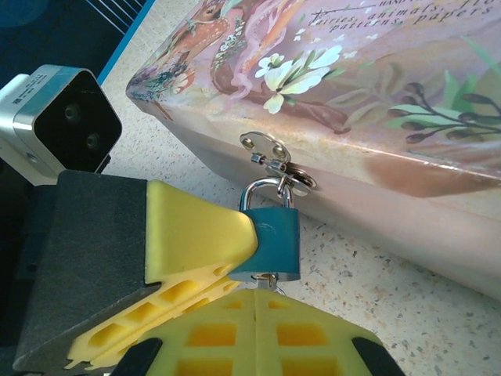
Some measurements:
Q1. Treating the picture as a map oriented with north at the top, which is further south: the clasp at [262, 145] or the key at [270, 277]?
A1. the key

Q2. If a scanner read this picture from top to bottom, which of the clasp at [262, 145] or the padlock at [274, 239] would get scanned last?
A2. the padlock

